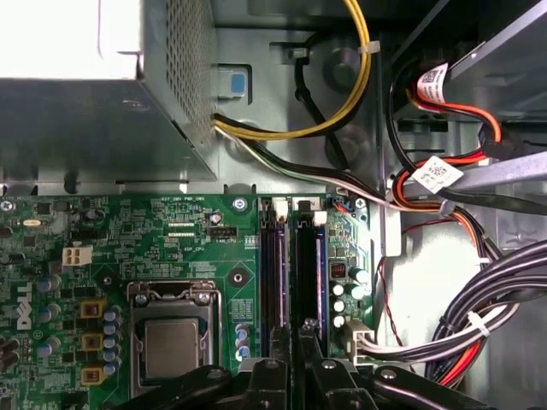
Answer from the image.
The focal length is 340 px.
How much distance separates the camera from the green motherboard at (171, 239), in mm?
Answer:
The depth is 199 mm.
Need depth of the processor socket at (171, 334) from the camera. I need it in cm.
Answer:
Somewhere near 19.1 cm.
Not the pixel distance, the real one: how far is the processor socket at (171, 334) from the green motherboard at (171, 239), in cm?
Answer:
roughly 5.4 cm
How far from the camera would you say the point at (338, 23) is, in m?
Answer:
Close to 0.212 m.
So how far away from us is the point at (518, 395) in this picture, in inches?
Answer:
The camera is 8.9 in from the point at (518, 395).
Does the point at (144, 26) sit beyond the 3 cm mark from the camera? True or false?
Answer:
true
